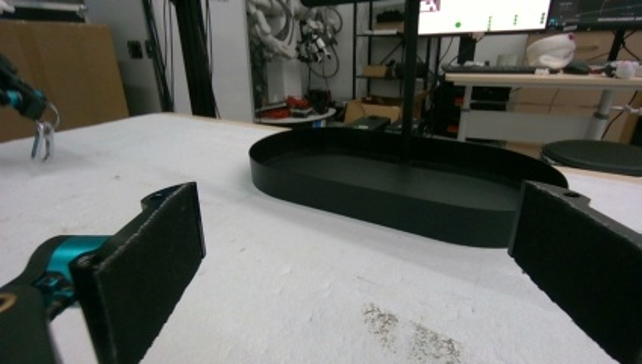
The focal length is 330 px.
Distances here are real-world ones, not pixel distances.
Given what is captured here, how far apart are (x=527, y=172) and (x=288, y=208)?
227 mm

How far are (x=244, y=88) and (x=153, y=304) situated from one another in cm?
279.4

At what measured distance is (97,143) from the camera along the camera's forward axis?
1.637 ft

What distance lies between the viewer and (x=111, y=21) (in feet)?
6.96

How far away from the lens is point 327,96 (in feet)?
11.26

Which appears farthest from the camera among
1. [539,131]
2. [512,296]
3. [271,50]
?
[271,50]

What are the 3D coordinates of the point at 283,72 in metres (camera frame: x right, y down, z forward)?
(-0.352, -1.044, 3.146)

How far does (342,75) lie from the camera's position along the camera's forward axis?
3.48 m

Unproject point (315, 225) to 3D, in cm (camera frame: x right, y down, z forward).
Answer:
(-0.4, 3.5, 26.2)

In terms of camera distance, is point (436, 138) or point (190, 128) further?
point (190, 128)

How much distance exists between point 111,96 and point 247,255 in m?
2.13

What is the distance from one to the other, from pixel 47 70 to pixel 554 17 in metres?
2.40

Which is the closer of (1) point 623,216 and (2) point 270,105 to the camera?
(1) point 623,216

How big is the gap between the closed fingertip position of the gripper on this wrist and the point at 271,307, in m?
0.10

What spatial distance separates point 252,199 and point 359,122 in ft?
5.28

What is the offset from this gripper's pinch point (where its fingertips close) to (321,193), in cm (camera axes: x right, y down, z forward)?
(-0.8, 0.4, 16.4)

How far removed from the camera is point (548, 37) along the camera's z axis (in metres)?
1.43

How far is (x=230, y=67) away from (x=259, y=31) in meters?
0.43

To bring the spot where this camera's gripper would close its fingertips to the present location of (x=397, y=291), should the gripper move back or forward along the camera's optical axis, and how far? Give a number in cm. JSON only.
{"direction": "forward", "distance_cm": 7.8}

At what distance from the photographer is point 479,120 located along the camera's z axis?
5.740 ft

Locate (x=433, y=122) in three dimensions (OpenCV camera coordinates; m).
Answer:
(0.900, -0.471, 2.618)

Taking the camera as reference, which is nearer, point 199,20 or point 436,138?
point 436,138

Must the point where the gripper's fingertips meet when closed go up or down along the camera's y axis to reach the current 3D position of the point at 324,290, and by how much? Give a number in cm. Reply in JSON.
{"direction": "down", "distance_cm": 5.7}

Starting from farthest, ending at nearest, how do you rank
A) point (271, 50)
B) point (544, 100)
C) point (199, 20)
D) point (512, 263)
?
point (271, 50) > point (544, 100) > point (199, 20) > point (512, 263)

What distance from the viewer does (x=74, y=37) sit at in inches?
67.81

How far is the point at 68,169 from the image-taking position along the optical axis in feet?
1.29

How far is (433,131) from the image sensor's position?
104.30 inches
